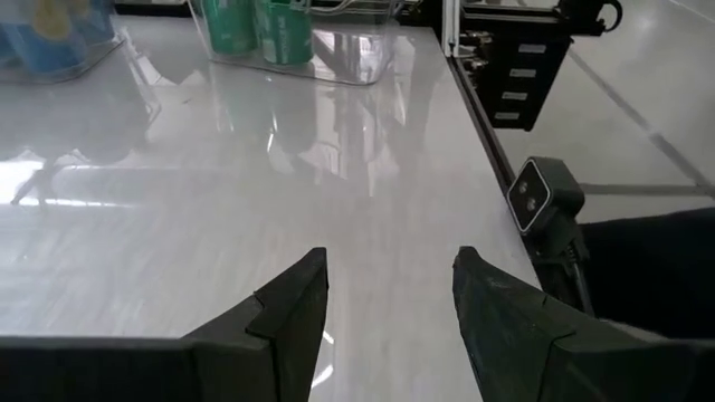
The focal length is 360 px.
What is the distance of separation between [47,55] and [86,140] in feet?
0.46

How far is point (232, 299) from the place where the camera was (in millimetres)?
235

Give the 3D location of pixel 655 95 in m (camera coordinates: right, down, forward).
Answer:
(1.875, -0.694, 2.274)

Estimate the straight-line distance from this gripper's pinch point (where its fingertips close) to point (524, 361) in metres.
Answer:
0.05

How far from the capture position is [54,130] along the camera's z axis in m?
0.35

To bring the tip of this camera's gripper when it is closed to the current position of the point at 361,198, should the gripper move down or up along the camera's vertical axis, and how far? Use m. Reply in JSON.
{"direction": "up", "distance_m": 0.024}

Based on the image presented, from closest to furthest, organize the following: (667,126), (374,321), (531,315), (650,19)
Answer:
(531,315), (374,321), (667,126), (650,19)

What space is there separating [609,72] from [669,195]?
1278 mm

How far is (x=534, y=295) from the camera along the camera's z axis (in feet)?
0.25

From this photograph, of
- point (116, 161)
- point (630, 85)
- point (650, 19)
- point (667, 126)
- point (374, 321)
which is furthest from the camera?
point (650, 19)

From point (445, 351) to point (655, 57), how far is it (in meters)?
3.48

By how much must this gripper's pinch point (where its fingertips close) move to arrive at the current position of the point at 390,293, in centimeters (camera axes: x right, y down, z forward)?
(1.0, 4.0, 13.4)

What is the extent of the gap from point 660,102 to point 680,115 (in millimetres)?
149

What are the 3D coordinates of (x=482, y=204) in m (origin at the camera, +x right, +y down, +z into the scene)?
(0.103, 0.000, 0.306)

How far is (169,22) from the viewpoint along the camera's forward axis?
0.55 m

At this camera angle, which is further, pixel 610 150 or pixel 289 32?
pixel 610 150

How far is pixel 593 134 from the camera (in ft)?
6.33

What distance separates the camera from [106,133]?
353mm

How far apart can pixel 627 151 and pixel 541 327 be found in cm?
224.3

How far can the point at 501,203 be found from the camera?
0.31m

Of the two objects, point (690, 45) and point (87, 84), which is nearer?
point (87, 84)

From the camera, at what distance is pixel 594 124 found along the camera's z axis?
6.563 ft

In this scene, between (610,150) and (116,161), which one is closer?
(116,161)

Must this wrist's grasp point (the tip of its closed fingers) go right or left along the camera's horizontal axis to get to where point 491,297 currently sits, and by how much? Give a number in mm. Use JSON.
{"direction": "right", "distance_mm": 18}

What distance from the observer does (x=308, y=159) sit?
33.9cm

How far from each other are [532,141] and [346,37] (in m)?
1.60

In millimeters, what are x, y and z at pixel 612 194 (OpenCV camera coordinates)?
(1127, -44, 1599)
